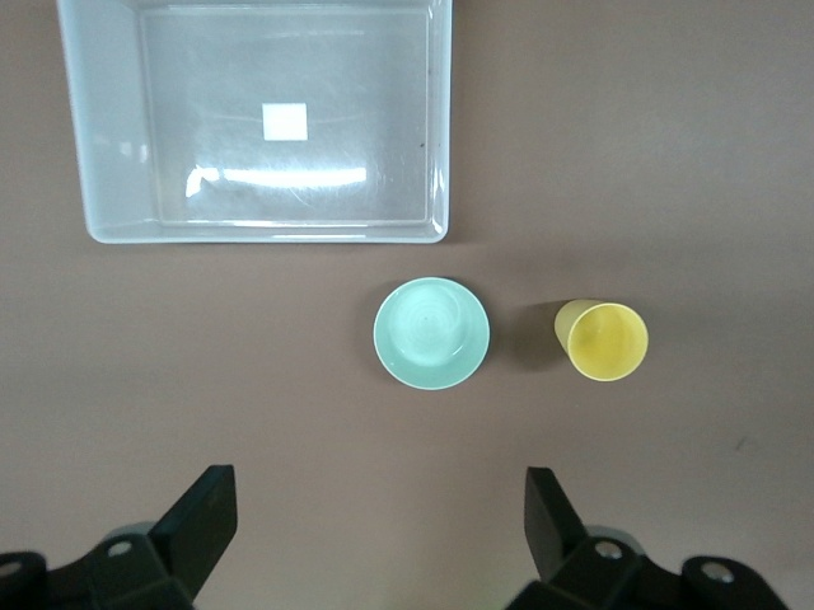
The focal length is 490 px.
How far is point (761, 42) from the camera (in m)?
0.490
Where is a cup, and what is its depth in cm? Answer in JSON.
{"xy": [600, 333], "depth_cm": 53.1}
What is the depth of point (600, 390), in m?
0.563
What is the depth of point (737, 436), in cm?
57.4
